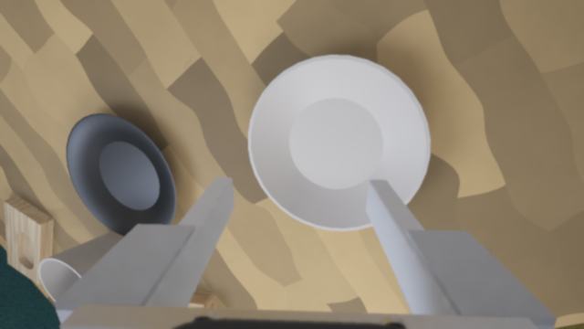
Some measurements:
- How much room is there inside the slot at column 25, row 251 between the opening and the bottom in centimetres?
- 1.0 centimetres.
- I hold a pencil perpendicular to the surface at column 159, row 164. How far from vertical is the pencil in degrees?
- 23°.
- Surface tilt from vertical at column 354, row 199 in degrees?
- 59°.
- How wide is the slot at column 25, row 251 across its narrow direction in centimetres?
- 3.7 centimetres.
